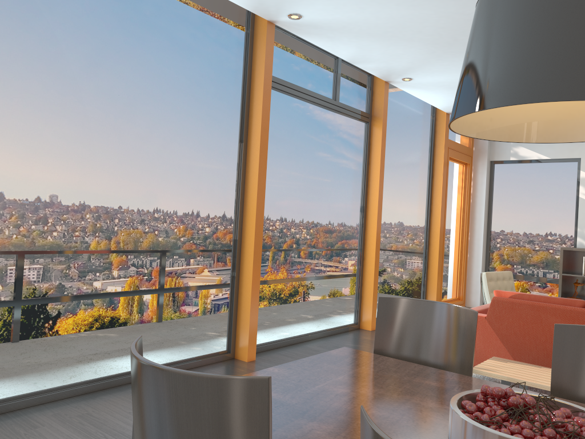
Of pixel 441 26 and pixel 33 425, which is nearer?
pixel 33 425

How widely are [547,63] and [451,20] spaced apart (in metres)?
3.64

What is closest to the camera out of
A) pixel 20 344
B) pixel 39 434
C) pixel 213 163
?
pixel 39 434

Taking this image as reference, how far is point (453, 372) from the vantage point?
2.11 metres

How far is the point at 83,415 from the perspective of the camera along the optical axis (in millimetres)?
3214

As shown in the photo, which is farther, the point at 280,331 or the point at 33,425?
the point at 280,331

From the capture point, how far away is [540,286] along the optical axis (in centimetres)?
833

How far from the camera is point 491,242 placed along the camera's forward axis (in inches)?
348

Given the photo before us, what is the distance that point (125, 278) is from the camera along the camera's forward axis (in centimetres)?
385

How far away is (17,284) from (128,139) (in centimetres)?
128

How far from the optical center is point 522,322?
3891 mm

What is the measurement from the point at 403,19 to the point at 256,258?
2514mm

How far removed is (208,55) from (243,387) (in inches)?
150

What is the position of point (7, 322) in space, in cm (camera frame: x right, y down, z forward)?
(-180, 68, 320)

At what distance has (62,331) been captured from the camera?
137 inches

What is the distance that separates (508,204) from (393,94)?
3246 millimetres

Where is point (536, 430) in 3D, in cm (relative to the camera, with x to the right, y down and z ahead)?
(62, 55, 130)

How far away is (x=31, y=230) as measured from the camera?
329 centimetres

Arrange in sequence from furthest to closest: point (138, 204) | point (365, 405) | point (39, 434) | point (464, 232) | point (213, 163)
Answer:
point (464, 232) → point (213, 163) → point (138, 204) → point (39, 434) → point (365, 405)

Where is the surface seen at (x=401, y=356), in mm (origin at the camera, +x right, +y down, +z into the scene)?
(517, 668, 2394)

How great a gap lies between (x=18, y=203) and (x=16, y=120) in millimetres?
523

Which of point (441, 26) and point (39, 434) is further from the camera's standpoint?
point (441, 26)

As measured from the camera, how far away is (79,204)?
3543mm
